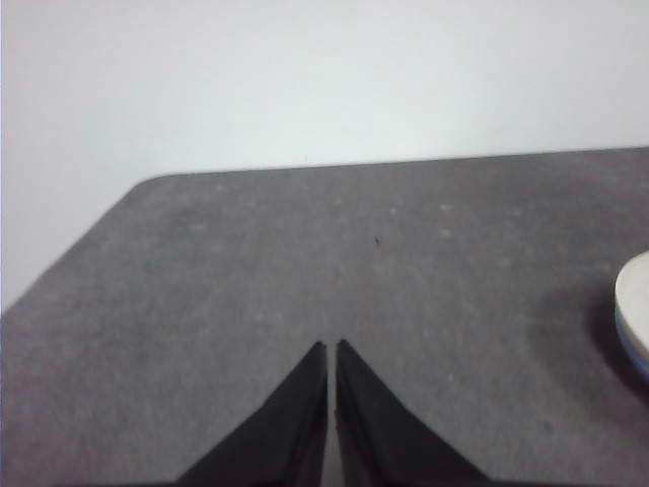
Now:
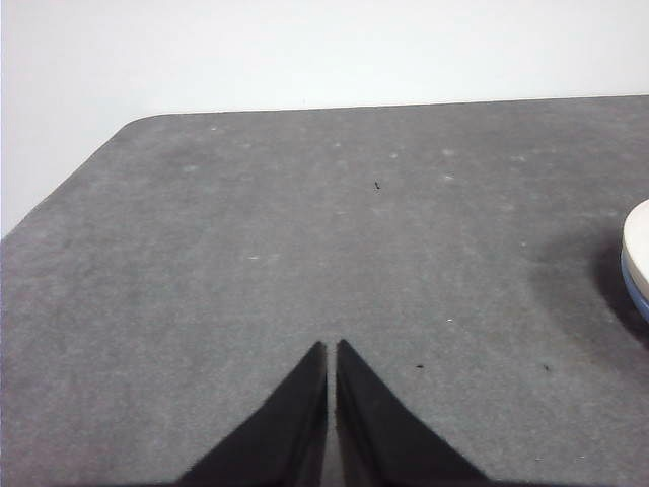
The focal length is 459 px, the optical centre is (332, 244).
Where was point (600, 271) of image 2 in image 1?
[597, 326]
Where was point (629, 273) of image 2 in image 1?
[622, 330]
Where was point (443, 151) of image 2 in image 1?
[441, 206]
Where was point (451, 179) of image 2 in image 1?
[449, 234]
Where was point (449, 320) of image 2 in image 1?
[450, 378]
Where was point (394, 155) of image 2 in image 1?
[394, 211]
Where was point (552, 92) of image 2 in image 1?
[543, 147]
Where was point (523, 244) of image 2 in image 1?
[521, 299]
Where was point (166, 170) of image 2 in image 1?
[174, 230]
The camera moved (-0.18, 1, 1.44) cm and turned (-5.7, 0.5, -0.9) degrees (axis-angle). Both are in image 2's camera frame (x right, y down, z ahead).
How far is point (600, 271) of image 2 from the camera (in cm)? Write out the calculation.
Match in image 1: (597, 326)
Lens distortion: small
Corrected for the turn = (597, 326) rotated by (5.7, -0.5, 0.9) degrees = (587, 283)
Disparity in x = 587 − 600 = -13 px
Pixels from centre = 587 − 332 = 255 px
Depth = (focal length × move right − pixels from centre × move ahead) ÷ disparity = (459 × (-0.18) − 255 × 1.44) ÷ (-13) = (-82.62 − 367.2) ÷ (-13) = -449.82 ÷ (-13) = 34.6 cm
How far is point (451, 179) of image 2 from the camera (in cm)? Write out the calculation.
Match in image 1: (449, 234)
Lens distortion: small
Corrected for the turn = (449, 234) rotated by (5.7, -0.5, 0.9) degrees = (446, 190)
Disparity in y = 190 − 179 = 11 px
Pixels from centre = 190 − 244 = -54 px
Depth = (focal length × move down − pixels from centre × move ahead) ÷ disparity = (459 × 1 − (-54) × 1.44) ÷ 11 = (459 − (-77.76)) ÷ 11 = 536.76 ÷ 11 = 48.8 cm
